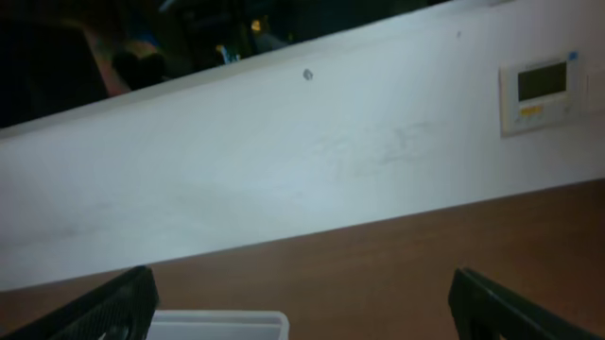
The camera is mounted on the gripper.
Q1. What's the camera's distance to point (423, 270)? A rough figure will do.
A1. The distance from the camera to point (423, 270) is 19 inches.

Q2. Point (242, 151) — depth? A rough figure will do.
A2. Looking through the camera, point (242, 151) is about 25 inches away.

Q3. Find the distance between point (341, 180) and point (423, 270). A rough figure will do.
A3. A string stretched from point (341, 180) to point (423, 270) would measure 9 inches.

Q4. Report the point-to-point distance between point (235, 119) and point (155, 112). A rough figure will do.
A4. The distance separating point (235, 119) and point (155, 112) is roughly 7 inches.

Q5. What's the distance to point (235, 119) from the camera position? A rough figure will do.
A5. From the lens, point (235, 119) is about 24 inches away.

